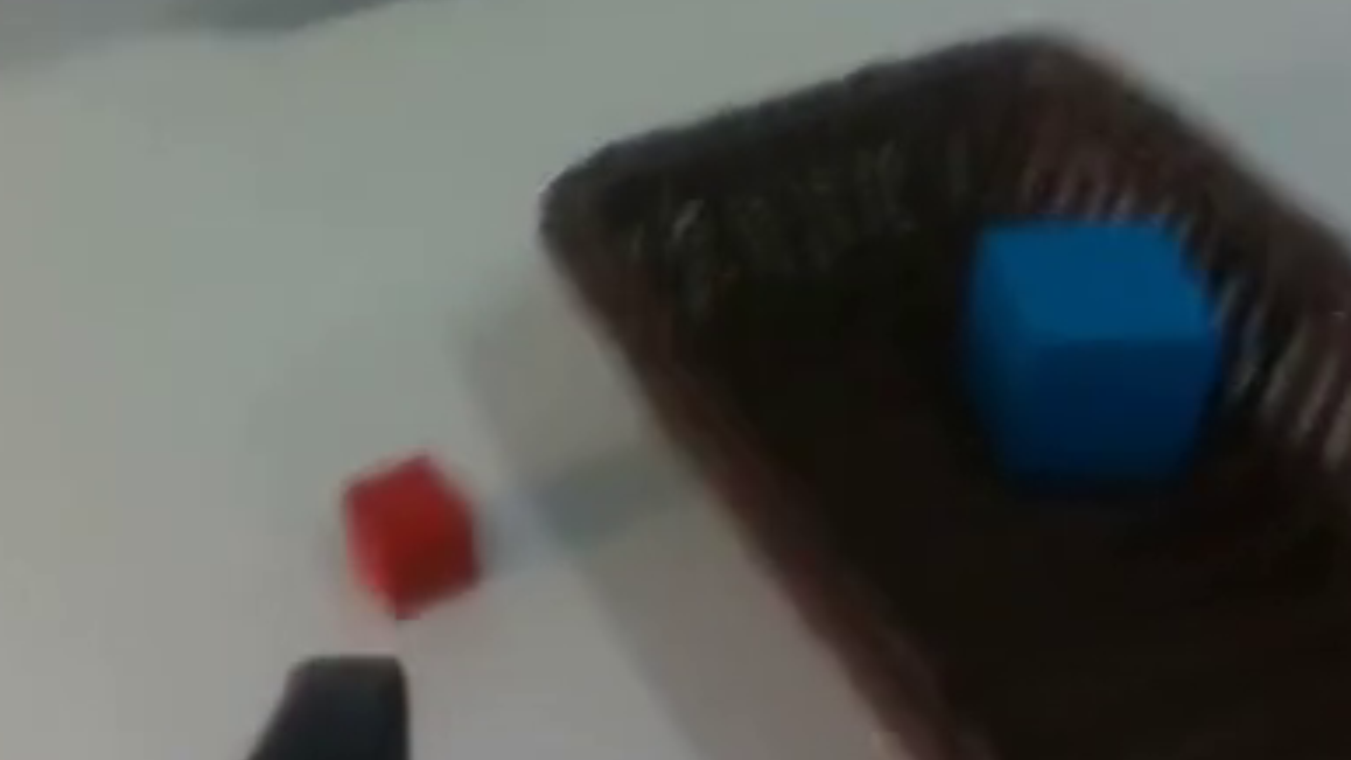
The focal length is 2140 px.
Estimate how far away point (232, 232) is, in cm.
72.3
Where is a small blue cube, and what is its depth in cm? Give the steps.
Pixel: (1093, 344)
Edge pixels: (1093, 222), (1093, 485)
Apparent size = 485 − 222 = 263 px
True size ≈ 7.1 cm
Depth = focal length × true size / apparent size = 2140 × 7.1 / 263 = 57.8 cm
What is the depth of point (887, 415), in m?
0.616
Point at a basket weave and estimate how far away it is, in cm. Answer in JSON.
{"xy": [1240, 712], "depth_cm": 52.6}
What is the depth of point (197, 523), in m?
0.614
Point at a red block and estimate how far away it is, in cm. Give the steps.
Pixel: (407, 523)
Edge pixels: (381, 472), (440, 599)
Apparent size = √((440 − 381)² + (599 − 472)²) = 140 px
True size ≈ 3.8 cm
Depth = focal length × true size / apparent size = 2140 × 3.8 / 140 = 58.1 cm
